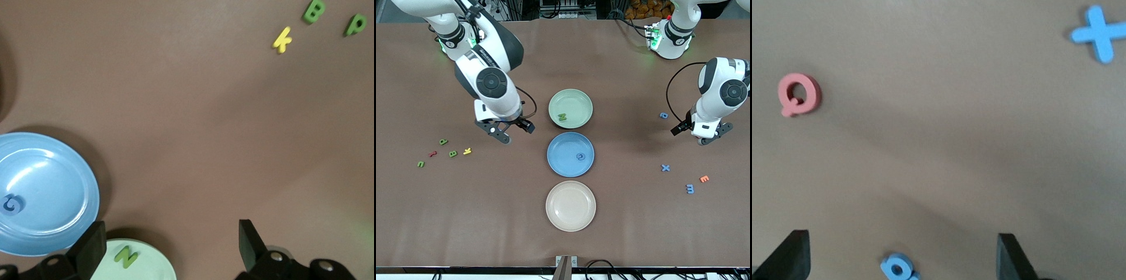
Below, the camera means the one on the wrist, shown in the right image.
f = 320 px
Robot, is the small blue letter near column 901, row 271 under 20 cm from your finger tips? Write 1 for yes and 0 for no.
1
